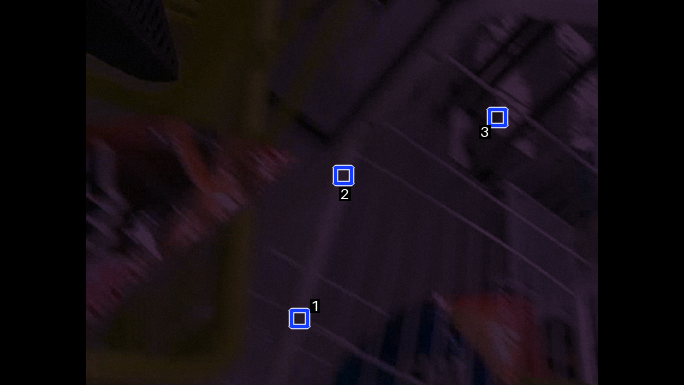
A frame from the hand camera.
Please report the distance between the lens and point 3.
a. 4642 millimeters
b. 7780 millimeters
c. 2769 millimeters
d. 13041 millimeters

c

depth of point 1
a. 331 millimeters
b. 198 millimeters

a

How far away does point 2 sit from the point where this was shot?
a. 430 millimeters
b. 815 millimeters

a

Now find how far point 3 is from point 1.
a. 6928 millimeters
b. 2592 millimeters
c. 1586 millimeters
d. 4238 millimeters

b

